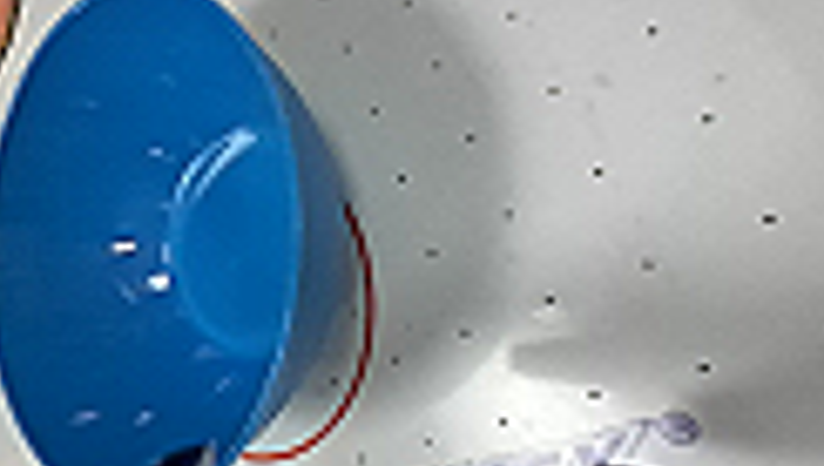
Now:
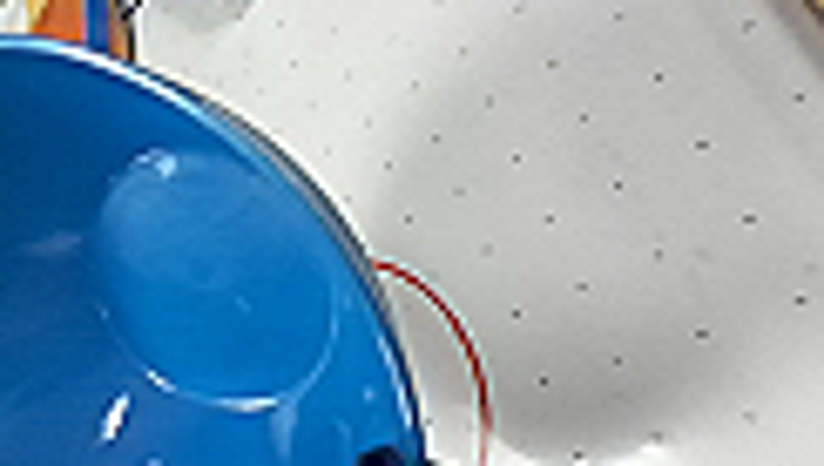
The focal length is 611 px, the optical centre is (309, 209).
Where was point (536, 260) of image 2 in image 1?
[426, 113]
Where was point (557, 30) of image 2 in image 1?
out of view
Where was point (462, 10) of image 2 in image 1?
out of view
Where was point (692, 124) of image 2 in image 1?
out of view
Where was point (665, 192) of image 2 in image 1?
[562, 14]
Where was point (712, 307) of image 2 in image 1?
[611, 140]
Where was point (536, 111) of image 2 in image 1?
out of view
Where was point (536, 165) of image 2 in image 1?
[427, 5]
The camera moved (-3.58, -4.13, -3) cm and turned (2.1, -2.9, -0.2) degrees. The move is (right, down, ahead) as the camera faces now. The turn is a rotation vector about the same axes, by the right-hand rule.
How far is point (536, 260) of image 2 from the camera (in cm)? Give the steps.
Same point in image 1: (426, 113)
Lens distortion: small
Without the rotation = (426, 113) rotated by (-2.1, 2.9, 0.2) degrees = (458, 135)
Shift in y = 135 - 260 = -125 px
Pixels from centre = 135 - 209 = -74 px
Depth = (focal length * move down - pixels from centre * move ahead) / shift = (611 * (-4.13) - (-74) * (-3)) / (-125) = (-2523.43 - 222) / (-125) = -2745.43 / (-125) = 22.0 cm
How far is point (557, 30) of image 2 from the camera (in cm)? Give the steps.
Same point in image 1: out of view, so can't triangulate
Estimated depth ≈ 22.1 cm
